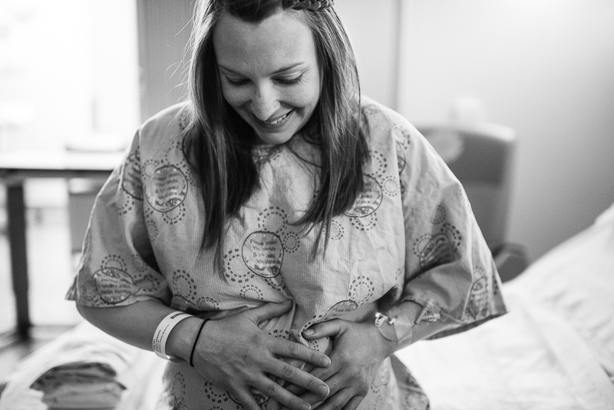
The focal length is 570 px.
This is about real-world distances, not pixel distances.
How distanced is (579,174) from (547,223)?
0.82ft

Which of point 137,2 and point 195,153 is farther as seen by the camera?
point 137,2

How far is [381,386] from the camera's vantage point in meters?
0.99

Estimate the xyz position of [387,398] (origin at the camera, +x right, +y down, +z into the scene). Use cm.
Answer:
(14, 34, 100)

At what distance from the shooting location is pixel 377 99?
96.0 inches

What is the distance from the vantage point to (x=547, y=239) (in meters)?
2.51

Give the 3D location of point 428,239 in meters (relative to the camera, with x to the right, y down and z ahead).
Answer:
(0.21, 0.06, 0.97)

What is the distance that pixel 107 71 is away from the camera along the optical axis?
2.18m

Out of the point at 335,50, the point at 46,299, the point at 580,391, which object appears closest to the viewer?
the point at 335,50

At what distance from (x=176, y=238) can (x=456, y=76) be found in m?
1.89

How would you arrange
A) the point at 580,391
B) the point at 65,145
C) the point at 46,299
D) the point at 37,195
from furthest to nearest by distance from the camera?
the point at 37,195
the point at 46,299
the point at 65,145
the point at 580,391

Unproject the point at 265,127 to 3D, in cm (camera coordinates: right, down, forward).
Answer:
(-7, -12, 90)

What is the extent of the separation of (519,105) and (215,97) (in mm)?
1928

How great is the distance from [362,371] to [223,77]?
514mm

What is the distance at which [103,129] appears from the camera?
7.79ft

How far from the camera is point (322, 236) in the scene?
917 mm

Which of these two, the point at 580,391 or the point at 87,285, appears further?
the point at 580,391

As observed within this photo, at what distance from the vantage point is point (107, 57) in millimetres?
2105

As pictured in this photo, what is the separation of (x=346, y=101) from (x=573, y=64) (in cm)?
189

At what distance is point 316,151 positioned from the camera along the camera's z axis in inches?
37.9

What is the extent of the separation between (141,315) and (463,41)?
6.49 feet

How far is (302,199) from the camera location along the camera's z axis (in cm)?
94

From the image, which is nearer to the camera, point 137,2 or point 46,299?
point 137,2
